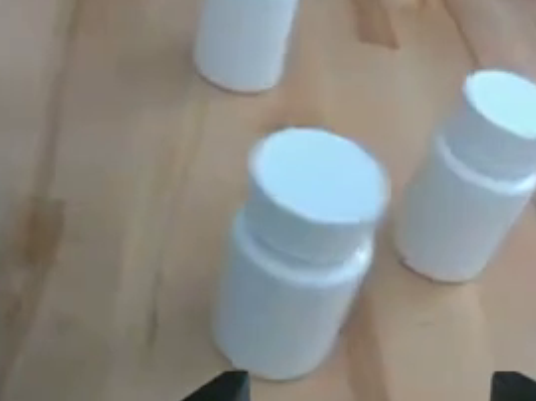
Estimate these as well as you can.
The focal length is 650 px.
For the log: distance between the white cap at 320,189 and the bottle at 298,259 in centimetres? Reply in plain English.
That's roughly 1.8 cm.
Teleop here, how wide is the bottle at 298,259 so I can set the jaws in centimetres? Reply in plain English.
About 3.7 cm, judging by the image.
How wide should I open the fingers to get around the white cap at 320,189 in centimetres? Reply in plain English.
My estimate is 3.4 cm.
